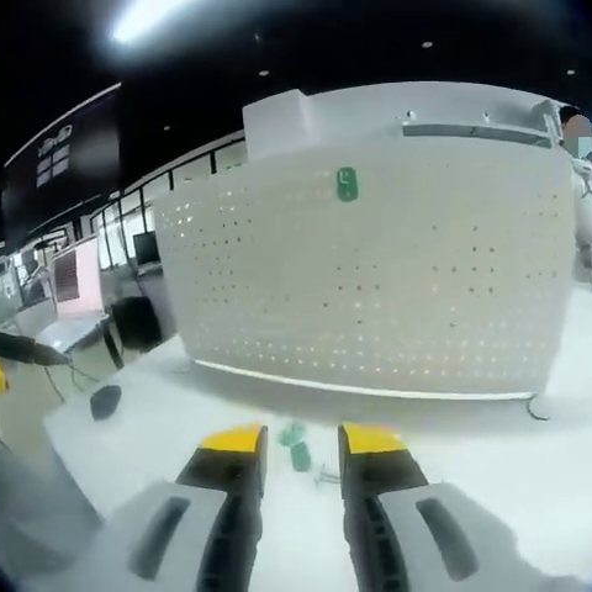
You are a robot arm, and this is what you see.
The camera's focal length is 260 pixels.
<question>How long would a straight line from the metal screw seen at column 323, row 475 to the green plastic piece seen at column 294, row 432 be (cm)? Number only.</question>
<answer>8.2</answer>
